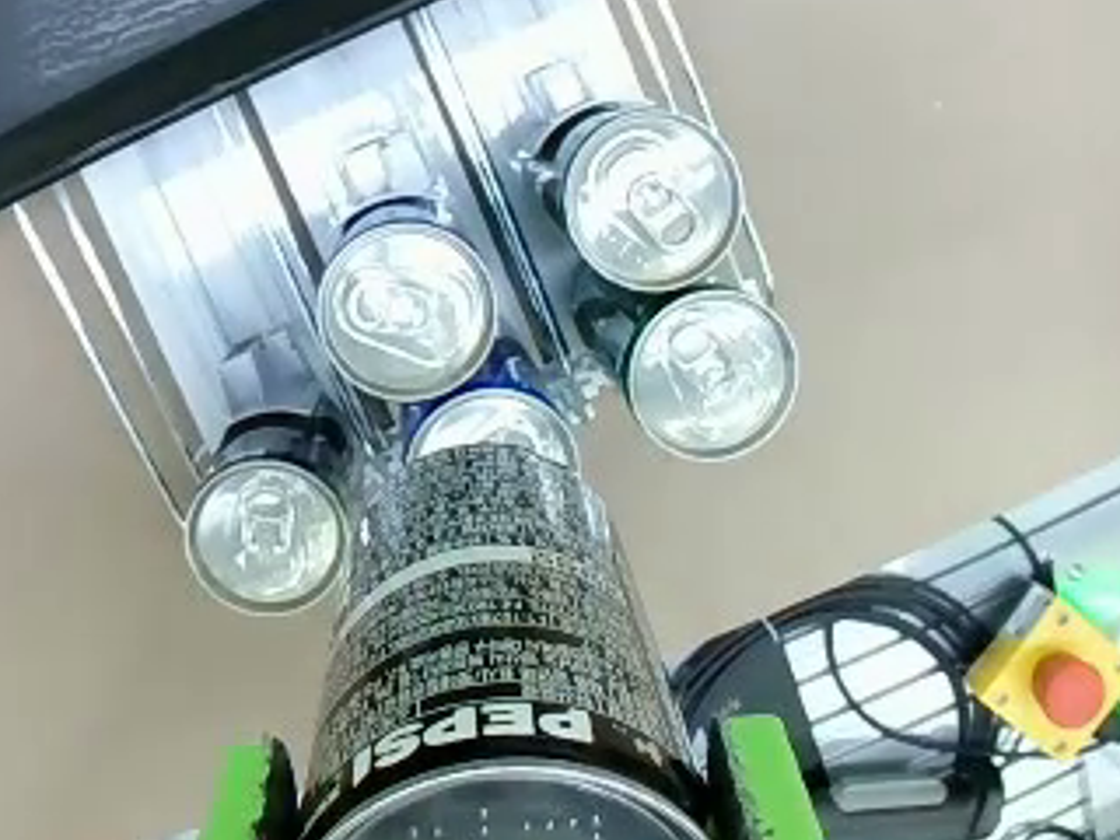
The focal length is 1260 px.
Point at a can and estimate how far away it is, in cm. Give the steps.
Pixel: (404, 295)
Endpoints: (339, 371), (468, 242)
Apparent size = √((468 - 339)² + (371 - 242)²) = 182 px
Physical size ≈ 5.2 cm
Distance = focal length × physical size / apparent size = 1260 × 5.2 / 182 = 36.0 cm
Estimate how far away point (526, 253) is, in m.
0.487
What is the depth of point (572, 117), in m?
0.462
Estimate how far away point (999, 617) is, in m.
0.714
